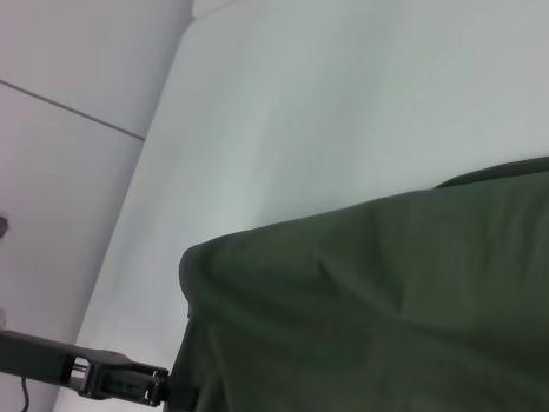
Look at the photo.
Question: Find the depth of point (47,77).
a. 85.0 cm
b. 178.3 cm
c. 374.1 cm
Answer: a

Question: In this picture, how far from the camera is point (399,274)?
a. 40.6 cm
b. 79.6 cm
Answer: a

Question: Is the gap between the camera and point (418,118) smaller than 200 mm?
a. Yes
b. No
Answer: b

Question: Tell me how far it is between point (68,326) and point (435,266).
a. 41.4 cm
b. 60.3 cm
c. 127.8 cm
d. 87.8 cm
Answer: b

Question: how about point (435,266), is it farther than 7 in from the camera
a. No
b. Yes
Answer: b

